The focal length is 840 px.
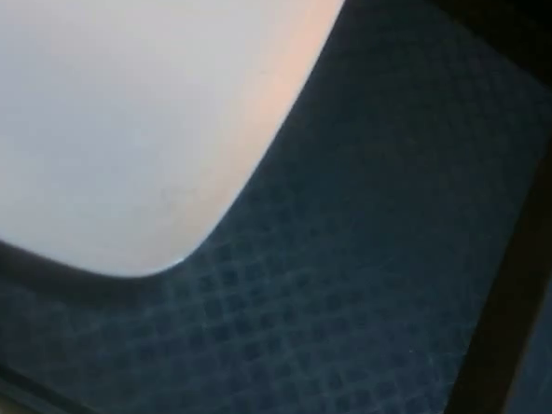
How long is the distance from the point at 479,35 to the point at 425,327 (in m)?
0.150

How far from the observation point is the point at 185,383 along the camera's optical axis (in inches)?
13.08

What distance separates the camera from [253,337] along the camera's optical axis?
0.344m

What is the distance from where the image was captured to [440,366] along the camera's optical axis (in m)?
0.360

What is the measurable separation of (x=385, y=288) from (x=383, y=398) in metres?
0.047

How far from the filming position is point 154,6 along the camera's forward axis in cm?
36.9

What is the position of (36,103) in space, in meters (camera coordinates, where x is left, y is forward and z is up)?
(0.093, 0.343, 0.040)

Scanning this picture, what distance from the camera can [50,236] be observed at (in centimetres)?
32.7

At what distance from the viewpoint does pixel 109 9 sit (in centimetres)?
36.3

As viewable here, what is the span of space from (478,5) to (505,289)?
0.475 ft

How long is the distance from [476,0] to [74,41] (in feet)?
0.639

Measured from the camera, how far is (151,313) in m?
0.336

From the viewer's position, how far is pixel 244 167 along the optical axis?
14.17 inches

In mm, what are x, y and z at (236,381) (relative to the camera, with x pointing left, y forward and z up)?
(16, 337, -70)

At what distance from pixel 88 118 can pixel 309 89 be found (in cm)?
9.7

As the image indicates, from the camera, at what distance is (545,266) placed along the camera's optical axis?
0.366 metres

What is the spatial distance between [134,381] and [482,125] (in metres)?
0.200

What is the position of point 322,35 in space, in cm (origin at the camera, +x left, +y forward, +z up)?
(-2.1, 38.6, 7.8)
